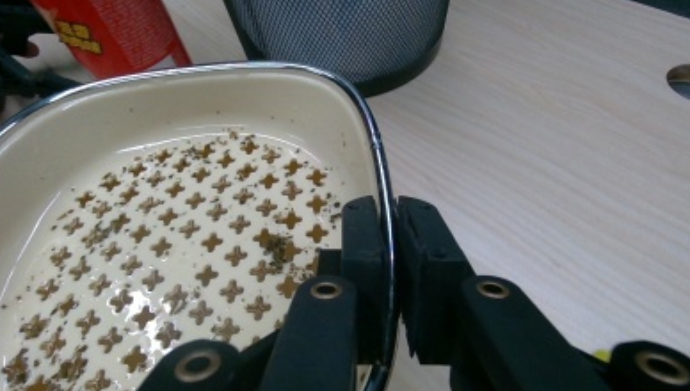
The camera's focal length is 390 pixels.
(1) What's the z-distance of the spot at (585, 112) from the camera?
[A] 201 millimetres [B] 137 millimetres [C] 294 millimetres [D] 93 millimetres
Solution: C
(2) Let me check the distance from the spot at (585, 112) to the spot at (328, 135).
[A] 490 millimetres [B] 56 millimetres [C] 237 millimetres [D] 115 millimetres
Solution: C
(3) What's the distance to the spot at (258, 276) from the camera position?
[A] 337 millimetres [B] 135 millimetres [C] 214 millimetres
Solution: B
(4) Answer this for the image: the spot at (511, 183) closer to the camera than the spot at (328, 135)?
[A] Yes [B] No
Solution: B
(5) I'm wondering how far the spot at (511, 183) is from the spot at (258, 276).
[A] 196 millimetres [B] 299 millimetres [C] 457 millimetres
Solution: A
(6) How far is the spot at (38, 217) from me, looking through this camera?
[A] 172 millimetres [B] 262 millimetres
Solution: A
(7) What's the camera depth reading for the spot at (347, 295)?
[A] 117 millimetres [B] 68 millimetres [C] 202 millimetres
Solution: B
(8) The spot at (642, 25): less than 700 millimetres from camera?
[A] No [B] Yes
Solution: B
